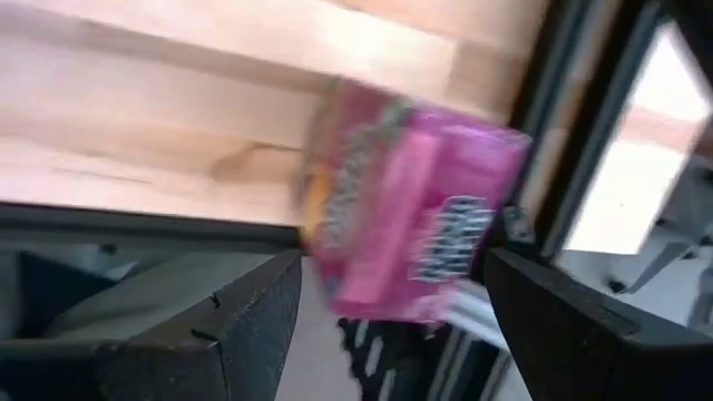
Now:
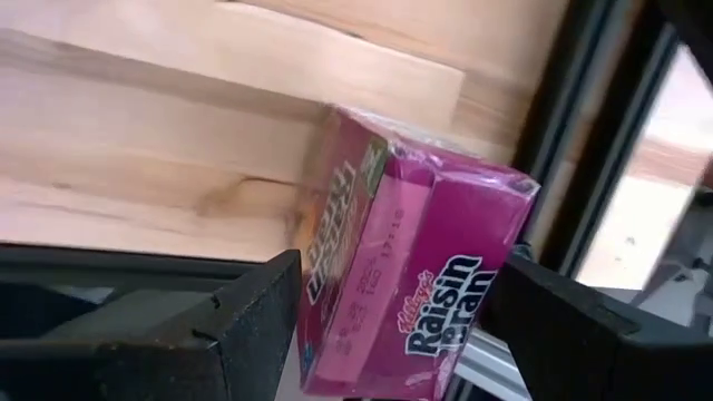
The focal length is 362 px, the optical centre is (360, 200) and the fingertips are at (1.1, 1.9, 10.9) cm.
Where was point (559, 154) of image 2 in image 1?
[550, 120]
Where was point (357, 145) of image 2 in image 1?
[368, 108]
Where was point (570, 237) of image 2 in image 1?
[563, 200]
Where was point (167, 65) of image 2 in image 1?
[181, 39]
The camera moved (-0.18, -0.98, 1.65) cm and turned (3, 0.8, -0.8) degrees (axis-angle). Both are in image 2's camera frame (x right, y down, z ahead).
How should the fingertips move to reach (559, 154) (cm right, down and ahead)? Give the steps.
Match in image 1: (550, 120)
Lens distortion: small
Corrected for the turn = (550, 120) rotated by (-3, -0.8, 0.8) degrees = (543, 143)
Disparity in x = 543 − 559 = -16 px
Pixels from centre = 543 − 360 = 183 px
Depth = (focal length × move right − pixels from centre × move ahead) ÷ disparity = (362 × (-0.18) − 183 × 1.65) ÷ (-16) = (-65.16 − 301.95) ÷ (-16) = -367.11 ÷ (-16) = 22.9 cm
Right of the camera = (x − centre x) × depth ÷ focal length = (559 − 360) × 22.9 ÷ 362 = 12.6 cm
Down from the camera = (y − centre y) × depth ÷ focal length = (154 − 200) × 22.9 ÷ 362 = -2.9 cm
From the fingertips = (right, down, depth) − fingertips = (12.6, -2.9, 22.9) − (1.1, 1.9, 10.9) = (11.5, -4.8, 12.0) cm
If I closed now, would that point be between the fingertips? no
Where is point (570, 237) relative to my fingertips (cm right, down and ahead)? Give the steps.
Match in image 1: (563, 200)
Lens distortion: small, but the point shifts too little to triangulate reliably
Depth by eye ≈ 25.1 cm
Right of the camera = (x − centre x) × depth ÷ focal length = (570 − 360) × 25.1 ÷ 362 = 14.6 cm
Down from the camera = (y − centre y) × depth ÷ focal length = (237 − 200) × 25.1 ÷ 362 = 2.6 cm
From the fingertips = (right, down, depth) − fingertips = (14.6, 2.6, 25.1) − (1.1, 1.9, 10.9) = (13.5, 0.7, 14.2) cm
If I closed now, would that point be between the fingertips? no
